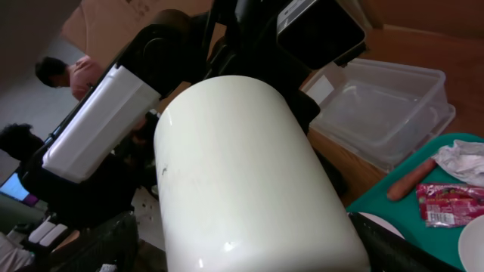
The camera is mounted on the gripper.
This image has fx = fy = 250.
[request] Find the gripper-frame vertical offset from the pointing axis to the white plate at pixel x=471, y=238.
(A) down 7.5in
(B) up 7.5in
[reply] A
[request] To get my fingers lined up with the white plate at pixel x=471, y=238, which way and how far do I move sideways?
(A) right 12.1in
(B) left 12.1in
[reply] A
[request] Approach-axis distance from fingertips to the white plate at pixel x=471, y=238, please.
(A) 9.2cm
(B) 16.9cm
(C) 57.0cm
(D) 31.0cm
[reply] B
